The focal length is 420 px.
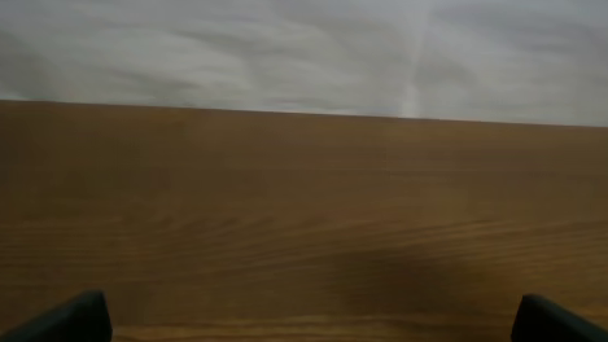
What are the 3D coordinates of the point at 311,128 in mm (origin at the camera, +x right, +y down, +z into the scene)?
(12, -61, 609)

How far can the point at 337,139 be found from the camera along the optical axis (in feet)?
1.925

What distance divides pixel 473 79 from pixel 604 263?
34.5cm

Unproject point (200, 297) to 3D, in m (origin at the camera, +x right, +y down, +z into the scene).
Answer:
(-0.079, 0.097, 0.324)

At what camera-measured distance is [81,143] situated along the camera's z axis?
0.506 metres

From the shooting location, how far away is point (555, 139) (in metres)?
0.667

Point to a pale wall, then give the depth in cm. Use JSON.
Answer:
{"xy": [291, 21], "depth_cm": 58.0}

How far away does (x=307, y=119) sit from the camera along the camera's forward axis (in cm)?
63.6

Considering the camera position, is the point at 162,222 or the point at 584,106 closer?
the point at 162,222

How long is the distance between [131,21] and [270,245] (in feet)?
1.233

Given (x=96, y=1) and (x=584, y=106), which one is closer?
(x=96, y=1)

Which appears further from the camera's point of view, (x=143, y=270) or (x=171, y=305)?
(x=143, y=270)

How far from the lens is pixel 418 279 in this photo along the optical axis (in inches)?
14.31

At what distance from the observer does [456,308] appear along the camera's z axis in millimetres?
338

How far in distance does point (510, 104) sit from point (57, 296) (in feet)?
2.223

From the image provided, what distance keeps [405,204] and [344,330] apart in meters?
0.191

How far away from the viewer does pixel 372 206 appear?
45.3 cm

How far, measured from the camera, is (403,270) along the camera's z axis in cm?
37.2
